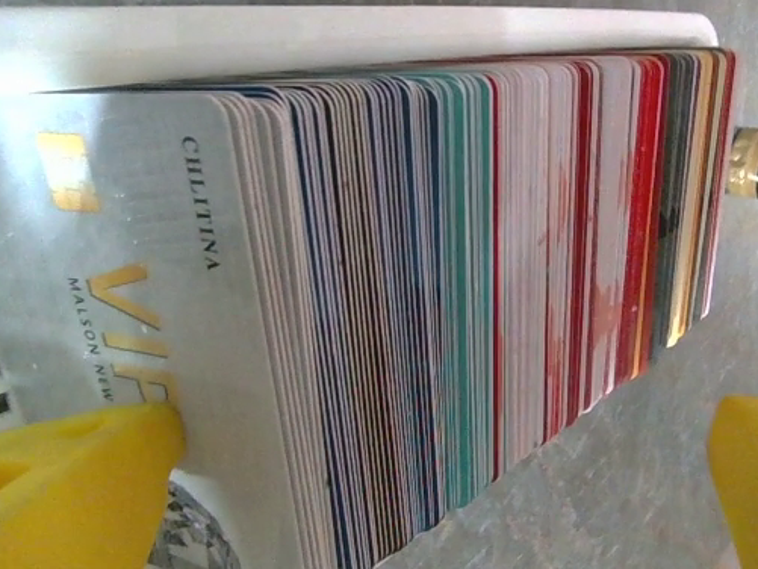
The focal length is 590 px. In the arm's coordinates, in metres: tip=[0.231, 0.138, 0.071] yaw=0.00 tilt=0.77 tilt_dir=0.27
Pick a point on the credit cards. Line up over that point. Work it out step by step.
Credit cards: pixel (450, 268)
Going straight down, the gripper lands at: (405, 398)
Error right in the image ≈ 0.012 m
Error up in the image ≈ 0.020 m
Image right, in the arm's axes = (cos(yaw), sin(yaw)) = (cos(0.00), sin(0.00)) = (1.000, 0.000)
Image up, in the arm's axes = (-sin(yaw), cos(yaw)) = (0.000, 1.000)
Move = error right × image right + error up × image up = 0.012 × (1.000, 0.000) + 0.020 × (0.000, 1.000) = (0.012, 0.020) m
Goal = tip + move = (0.231, 0.138) + (0.012, 0.020) = (0.243, 0.158) m
Length of the move = √(0.012² + 0.020²) = 0.023 m
Lined up before the move (within 0.02 m)? 0.023 ≥ 0.02, so no
